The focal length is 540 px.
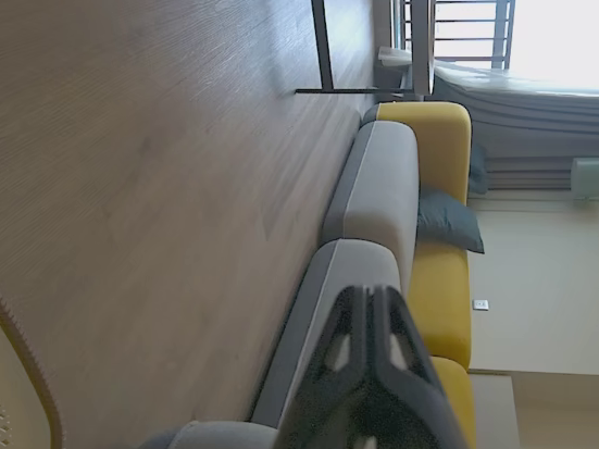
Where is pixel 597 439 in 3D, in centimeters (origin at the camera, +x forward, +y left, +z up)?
(232.8, -141.3, -103.4)

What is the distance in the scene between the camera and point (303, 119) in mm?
1873

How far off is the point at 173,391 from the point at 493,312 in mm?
2173

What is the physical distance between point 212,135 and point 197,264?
28.3 centimetres

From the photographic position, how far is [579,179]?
11.592 feet

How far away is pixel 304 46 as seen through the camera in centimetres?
185.8

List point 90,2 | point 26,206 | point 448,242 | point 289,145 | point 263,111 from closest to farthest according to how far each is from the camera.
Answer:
point 26,206
point 90,2
point 263,111
point 289,145
point 448,242

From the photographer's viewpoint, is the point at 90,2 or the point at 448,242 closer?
the point at 90,2

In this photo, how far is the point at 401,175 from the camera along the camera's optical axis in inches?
93.04

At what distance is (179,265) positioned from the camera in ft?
3.517

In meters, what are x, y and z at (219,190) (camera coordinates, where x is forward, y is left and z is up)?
(1.233, 0.177, 0.076)

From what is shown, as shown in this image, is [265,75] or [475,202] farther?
[475,202]

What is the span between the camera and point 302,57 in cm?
183.5

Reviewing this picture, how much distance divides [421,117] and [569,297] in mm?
1320

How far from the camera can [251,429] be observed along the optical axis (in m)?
0.824

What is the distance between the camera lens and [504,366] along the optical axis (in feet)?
8.088

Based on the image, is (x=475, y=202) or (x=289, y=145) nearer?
(x=289, y=145)

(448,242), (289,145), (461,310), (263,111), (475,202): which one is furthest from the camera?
(475,202)

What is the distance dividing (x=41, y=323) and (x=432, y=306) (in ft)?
6.215

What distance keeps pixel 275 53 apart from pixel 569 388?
206.9cm

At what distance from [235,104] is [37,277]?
719 mm

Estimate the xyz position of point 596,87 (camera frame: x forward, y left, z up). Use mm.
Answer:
(3411, -2037, 958)

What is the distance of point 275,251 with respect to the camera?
62.98 inches
